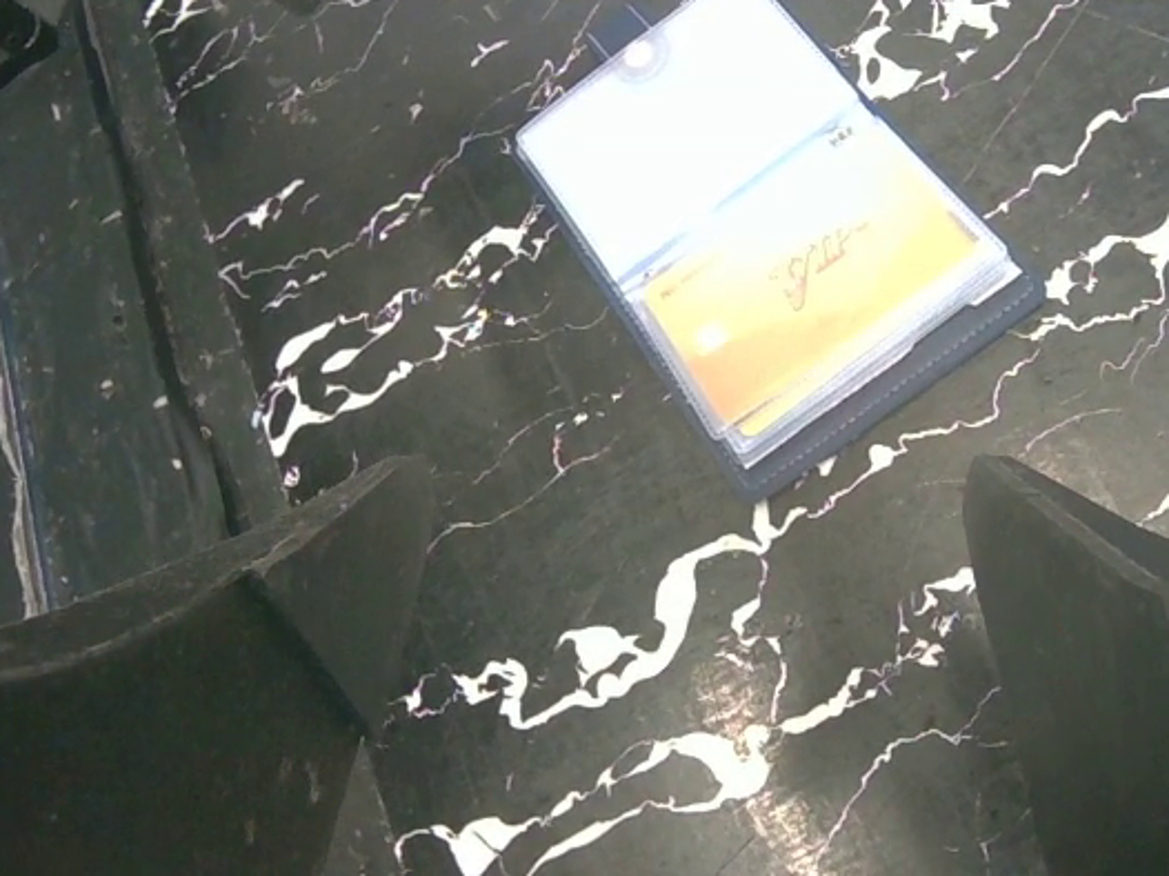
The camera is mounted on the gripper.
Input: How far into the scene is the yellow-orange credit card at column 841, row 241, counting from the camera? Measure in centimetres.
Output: 28.0 centimetres.
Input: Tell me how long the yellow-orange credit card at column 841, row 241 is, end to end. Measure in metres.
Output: 0.089 metres.
